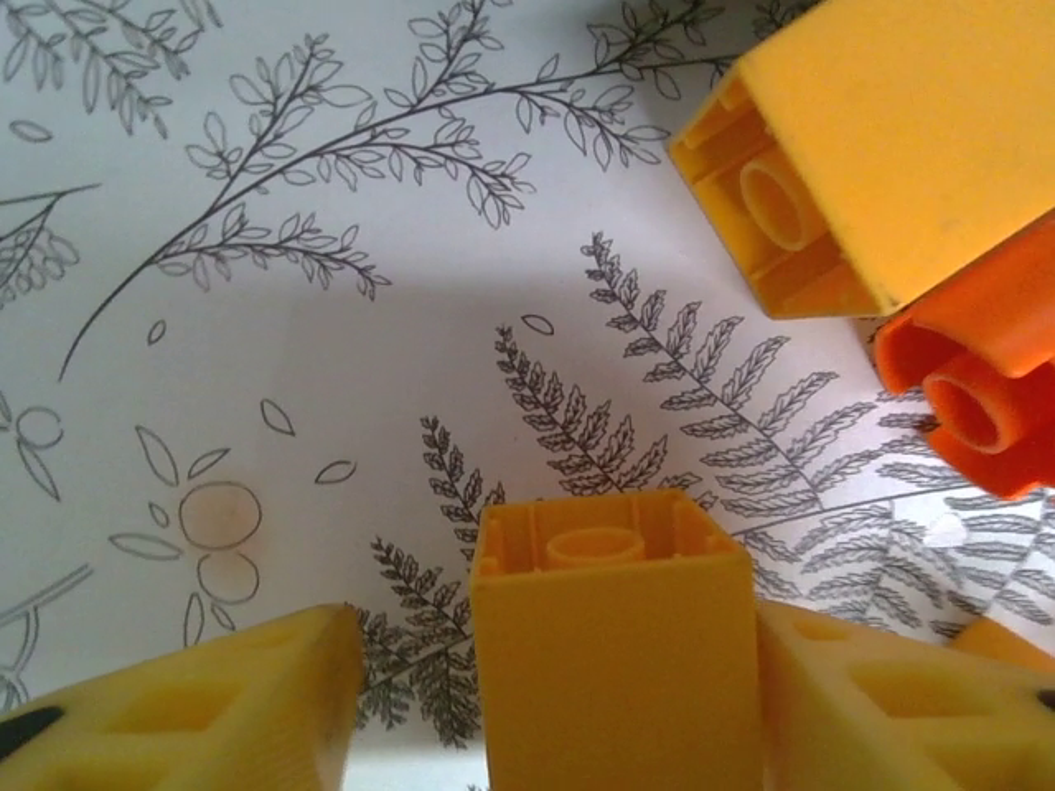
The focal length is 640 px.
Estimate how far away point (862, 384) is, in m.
0.101
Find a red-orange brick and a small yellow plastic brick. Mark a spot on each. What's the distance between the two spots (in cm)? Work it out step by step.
Red-orange brick: at (979, 371), depth ≈ 8.0 cm
Small yellow plastic brick: at (610, 659), depth ≈ 7.1 cm
Gap in the image plane ≈ 5.8 cm
Depth gap = 8.0 - 7.1 = 0.9 cm
Total distance = sqrt(gap in the image plane^2 + depth gap^2) = sqrt(5.8^2 + 0.9^2) = 5.9 cm
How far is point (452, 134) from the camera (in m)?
0.096
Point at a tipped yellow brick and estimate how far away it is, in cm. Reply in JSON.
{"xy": [874, 149], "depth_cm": 6.7}
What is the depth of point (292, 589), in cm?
10.2
